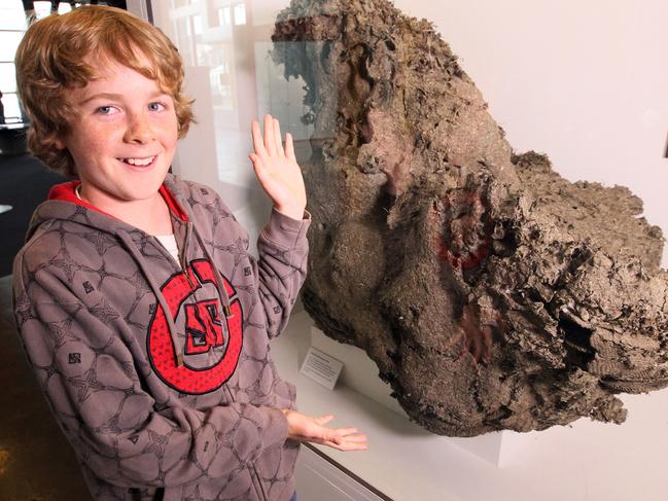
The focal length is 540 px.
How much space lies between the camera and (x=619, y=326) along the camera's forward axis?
83cm

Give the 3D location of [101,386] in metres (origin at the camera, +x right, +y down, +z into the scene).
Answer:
(-0.30, 0.18, 0.70)

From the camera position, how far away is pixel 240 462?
80 centimetres

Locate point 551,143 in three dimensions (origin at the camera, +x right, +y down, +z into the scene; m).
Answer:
(0.55, -0.27, 1.37)

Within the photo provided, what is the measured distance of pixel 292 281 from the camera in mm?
974

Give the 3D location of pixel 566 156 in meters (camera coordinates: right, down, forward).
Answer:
(0.58, -0.24, 1.35)

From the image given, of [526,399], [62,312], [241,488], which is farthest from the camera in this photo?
[526,399]

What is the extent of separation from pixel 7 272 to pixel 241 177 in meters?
0.91

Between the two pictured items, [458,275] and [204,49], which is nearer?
[458,275]

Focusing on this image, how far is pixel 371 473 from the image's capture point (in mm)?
1320

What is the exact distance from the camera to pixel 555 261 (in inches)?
34.1

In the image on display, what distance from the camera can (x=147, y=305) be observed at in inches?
30.2

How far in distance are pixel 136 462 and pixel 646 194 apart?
1.20 metres

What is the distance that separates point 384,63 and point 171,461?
95cm

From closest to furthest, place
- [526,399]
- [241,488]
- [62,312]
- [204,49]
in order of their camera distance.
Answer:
[62,312] → [241,488] → [526,399] → [204,49]

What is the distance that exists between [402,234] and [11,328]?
5.74ft

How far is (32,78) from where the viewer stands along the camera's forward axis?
0.72m

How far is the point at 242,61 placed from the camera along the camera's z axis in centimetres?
163

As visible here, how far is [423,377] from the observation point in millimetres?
1170

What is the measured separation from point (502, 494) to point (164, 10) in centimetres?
162

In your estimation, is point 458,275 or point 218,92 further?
point 218,92

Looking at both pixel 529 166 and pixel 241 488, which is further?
pixel 529 166

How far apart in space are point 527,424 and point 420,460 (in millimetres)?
316
